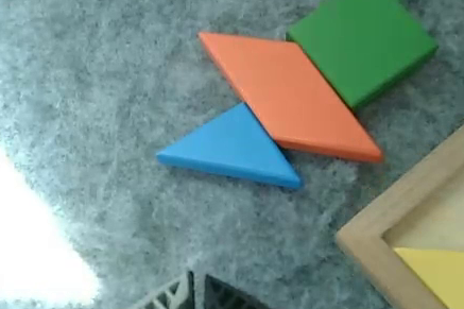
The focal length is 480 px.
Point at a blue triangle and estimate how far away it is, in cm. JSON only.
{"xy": [230, 149], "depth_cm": 13.8}
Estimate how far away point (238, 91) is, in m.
0.145
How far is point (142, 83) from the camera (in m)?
0.153
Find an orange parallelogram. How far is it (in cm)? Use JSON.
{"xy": [289, 96], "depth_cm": 14.2}
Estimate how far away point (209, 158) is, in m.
0.138
